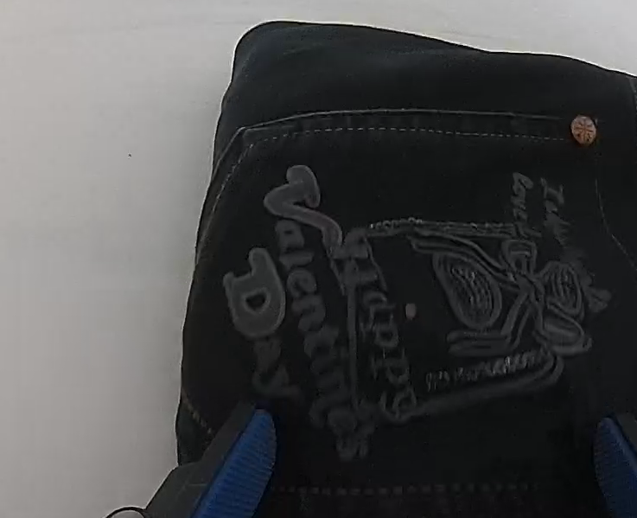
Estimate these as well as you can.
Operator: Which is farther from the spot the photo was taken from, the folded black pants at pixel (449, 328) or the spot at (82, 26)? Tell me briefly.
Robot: Probably the spot at (82, 26).
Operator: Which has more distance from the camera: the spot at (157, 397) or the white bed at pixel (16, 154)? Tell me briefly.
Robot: The more distant is the white bed at pixel (16, 154).
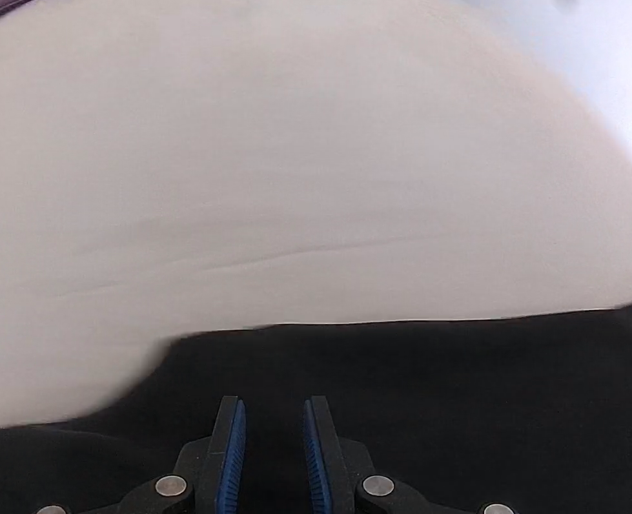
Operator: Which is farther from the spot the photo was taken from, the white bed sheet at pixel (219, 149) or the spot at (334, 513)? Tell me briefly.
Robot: Probably the white bed sheet at pixel (219, 149).
